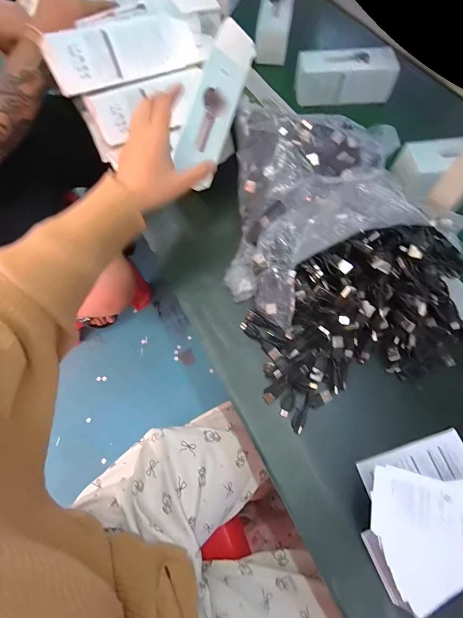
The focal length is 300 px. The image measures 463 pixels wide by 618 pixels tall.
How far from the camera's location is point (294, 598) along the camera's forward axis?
40.8 centimetres

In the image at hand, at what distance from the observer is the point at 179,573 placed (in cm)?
37.1

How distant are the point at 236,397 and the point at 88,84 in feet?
1.43

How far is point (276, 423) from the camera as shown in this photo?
1.147 ft

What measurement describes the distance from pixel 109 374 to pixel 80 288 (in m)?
0.82

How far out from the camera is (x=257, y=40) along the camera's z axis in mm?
601

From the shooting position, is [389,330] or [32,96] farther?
[32,96]

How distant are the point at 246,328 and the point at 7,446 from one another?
0.28 meters

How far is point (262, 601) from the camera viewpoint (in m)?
0.42

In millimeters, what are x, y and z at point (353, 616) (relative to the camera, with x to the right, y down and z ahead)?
(116, 292, 288)

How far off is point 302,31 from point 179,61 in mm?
1047

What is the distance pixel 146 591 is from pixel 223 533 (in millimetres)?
252

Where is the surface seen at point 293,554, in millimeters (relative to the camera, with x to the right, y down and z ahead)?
(95, 376, 466)

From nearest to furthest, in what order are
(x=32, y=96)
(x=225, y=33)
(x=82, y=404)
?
(x=225, y=33) → (x=32, y=96) → (x=82, y=404)

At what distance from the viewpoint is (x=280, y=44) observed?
613 mm

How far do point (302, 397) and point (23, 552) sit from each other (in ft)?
0.92

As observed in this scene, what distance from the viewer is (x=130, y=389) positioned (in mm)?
1115

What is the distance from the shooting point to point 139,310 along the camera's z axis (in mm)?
1200

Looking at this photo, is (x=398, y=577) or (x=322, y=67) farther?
(x=322, y=67)

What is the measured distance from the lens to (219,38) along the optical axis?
1.406 feet

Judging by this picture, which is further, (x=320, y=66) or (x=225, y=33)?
(x=320, y=66)

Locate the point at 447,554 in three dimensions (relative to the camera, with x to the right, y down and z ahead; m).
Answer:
(0.190, 0.215, 0.267)

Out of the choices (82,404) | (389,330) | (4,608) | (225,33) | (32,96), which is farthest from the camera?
(82,404)
